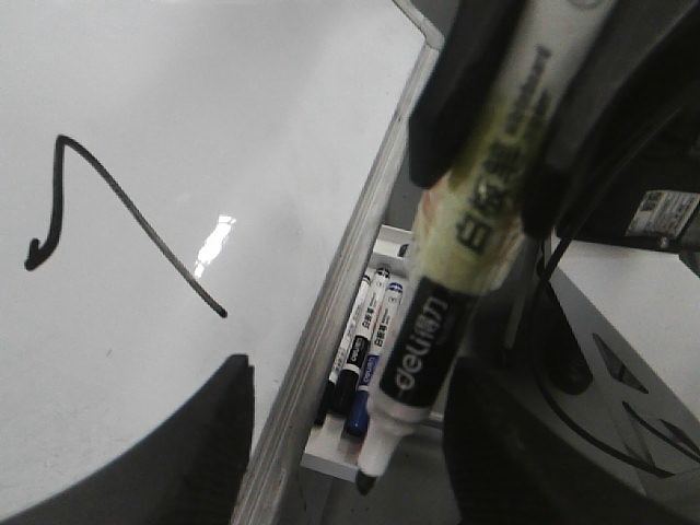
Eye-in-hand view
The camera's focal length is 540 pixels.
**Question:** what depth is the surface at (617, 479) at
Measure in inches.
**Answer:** approx. 2.8 inches

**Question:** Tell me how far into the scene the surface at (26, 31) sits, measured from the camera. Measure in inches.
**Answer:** approx. 8.8 inches

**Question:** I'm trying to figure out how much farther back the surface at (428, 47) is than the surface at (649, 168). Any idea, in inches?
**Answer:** approx. 3.0 inches

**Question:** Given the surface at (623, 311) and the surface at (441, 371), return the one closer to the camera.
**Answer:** the surface at (441, 371)

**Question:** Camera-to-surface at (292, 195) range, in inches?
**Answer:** approx. 11.4 inches

